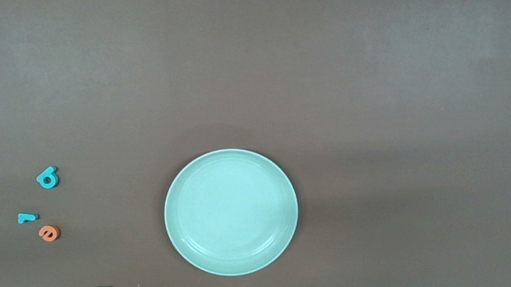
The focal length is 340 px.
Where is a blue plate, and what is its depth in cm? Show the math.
Position in the image: (232, 205)
Edge pixels: (165, 212), (297, 212)
Size in the image = 297 - 165 = 132 px
Actual size ≈ 19.7 cm
Distance from the camera = focal length · actual size / size in the image = 340 · 19.7 / 132 = 50.7 cm
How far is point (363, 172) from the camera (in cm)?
53.0
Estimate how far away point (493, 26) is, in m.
0.493
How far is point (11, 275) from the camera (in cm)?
54.1
